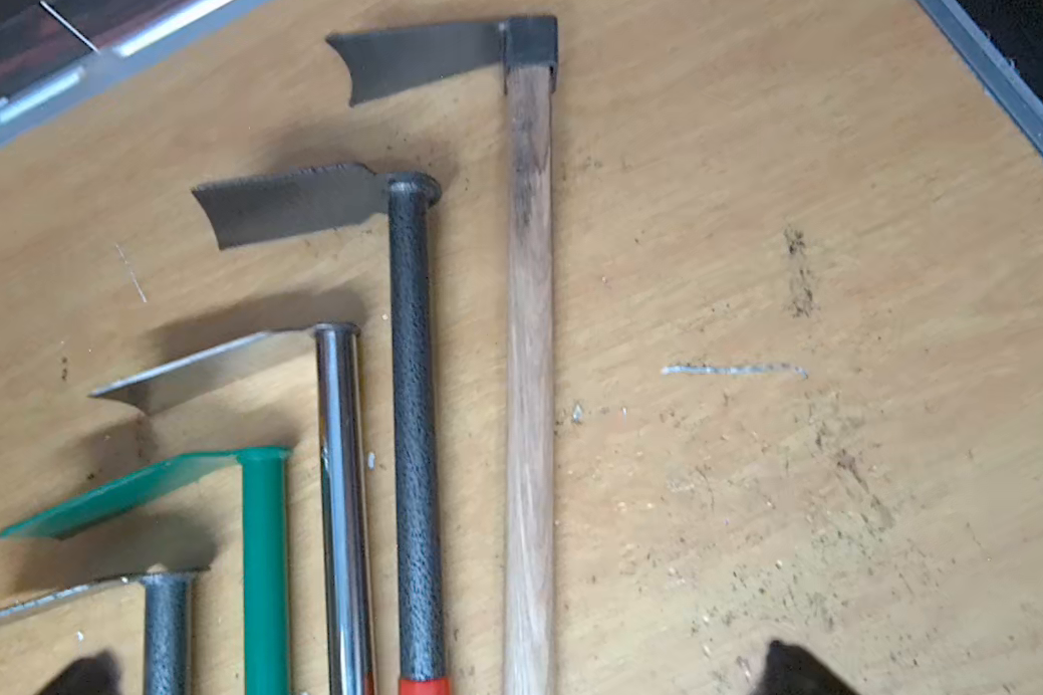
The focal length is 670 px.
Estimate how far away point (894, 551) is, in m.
0.293
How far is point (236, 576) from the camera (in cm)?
36.1
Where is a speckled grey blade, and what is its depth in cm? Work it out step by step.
Location: (312, 199)
Opposite edges: (208, 217), (387, 185)
Apparent size = √((387 − 208)² + (217 − 185)²) = 182 px
Actual size ≈ 9.9 cm
Distance = focal length × actual size ÷ apparent size = 670 × 9.9 ÷ 182 = 36.4 cm
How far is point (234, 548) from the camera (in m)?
0.366
